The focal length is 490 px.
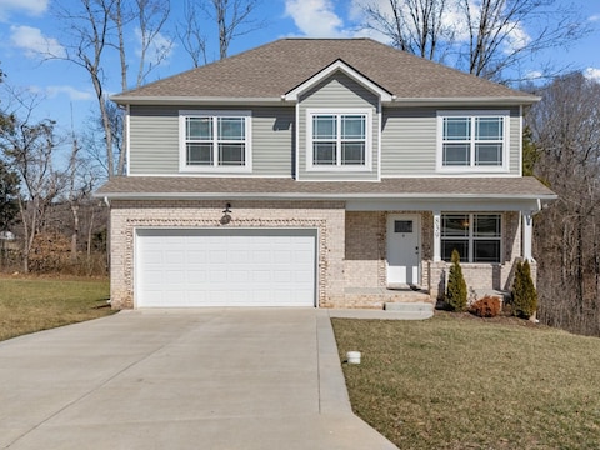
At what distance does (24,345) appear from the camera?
8854mm

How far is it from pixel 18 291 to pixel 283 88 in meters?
12.2

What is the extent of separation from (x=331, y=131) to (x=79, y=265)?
18.6 meters

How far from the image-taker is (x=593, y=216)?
20.1m

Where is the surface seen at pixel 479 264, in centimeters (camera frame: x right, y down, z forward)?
(503, 110, 1363)

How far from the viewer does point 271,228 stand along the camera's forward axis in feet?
43.7

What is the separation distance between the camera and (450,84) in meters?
14.5

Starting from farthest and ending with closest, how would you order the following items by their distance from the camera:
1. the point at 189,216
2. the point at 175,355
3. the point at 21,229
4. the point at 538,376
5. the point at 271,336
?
1. the point at 21,229
2. the point at 189,216
3. the point at 271,336
4. the point at 175,355
5. the point at 538,376

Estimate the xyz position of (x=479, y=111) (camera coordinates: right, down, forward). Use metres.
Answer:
(5.11, -3.22, 13.85)

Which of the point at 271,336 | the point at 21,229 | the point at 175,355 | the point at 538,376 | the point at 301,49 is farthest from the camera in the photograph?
the point at 21,229

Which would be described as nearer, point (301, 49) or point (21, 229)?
point (301, 49)

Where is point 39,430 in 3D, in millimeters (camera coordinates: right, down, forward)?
(-2488, 1966, 4821)

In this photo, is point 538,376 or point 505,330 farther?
point 505,330

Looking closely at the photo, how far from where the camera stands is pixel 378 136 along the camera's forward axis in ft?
44.7

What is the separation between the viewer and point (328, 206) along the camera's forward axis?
43.5 feet

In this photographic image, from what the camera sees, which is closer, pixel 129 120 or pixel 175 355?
pixel 175 355

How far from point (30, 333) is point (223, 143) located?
676 cm

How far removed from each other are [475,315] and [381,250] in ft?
10.7

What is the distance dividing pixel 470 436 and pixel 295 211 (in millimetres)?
9185

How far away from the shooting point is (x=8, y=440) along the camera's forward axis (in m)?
4.60

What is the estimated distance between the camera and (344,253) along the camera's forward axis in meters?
13.7

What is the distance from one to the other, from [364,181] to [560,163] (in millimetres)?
14182

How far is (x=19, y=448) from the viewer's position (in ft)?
14.5
